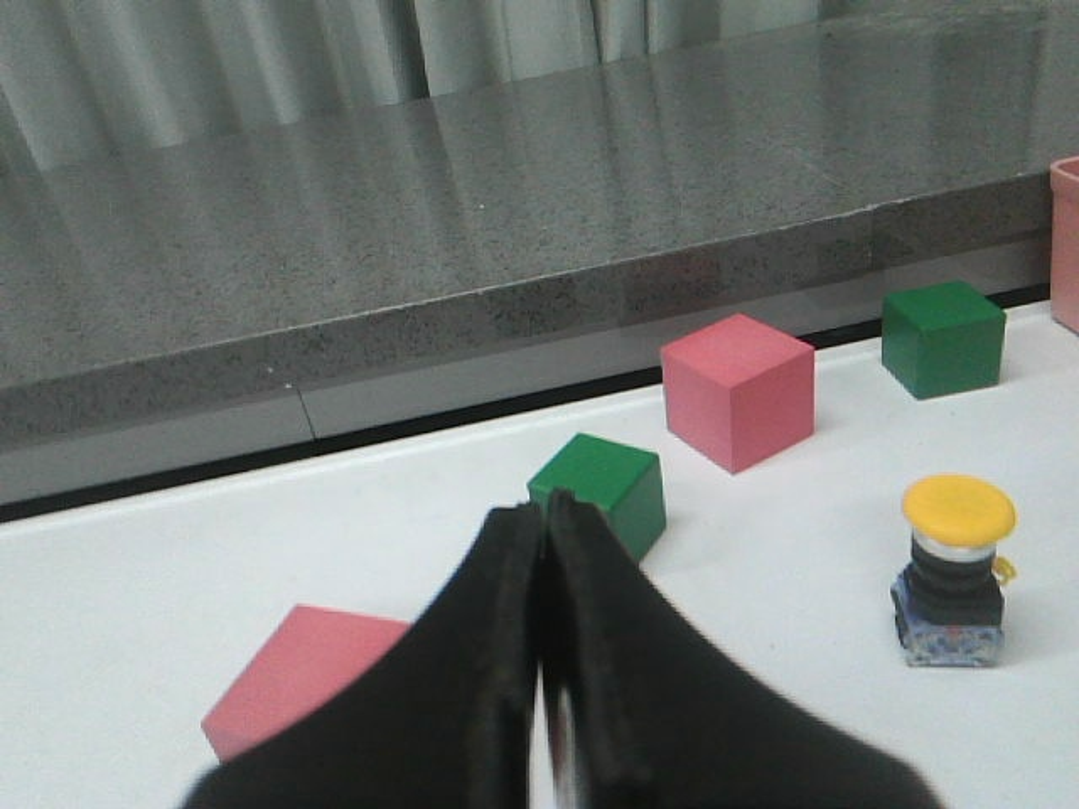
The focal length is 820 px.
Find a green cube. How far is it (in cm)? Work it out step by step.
Location: (612, 476)
Edge pixels: (555, 457), (665, 517)
Size in pixels = √((665 − 555)² + (517 − 457)²) = 125 px
True size ≈ 6.5 cm
Depth = focal length × true size ÷ size in pixels = 820 × 6.5 ÷ 125 = 42.6 cm
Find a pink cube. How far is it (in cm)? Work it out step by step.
Location: (735, 375)
Edge pixels: (668, 423), (813, 358)
Size in pixels = √((813 − 668)² + (423 − 358)²) = 159 px
True size ≈ 9.1 cm
Depth = focal length × true size ÷ size in pixels = 820 × 9.1 ÷ 159 = 46.9 cm
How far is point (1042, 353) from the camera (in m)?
0.513
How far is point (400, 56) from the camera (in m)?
1.064
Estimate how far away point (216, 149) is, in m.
0.997
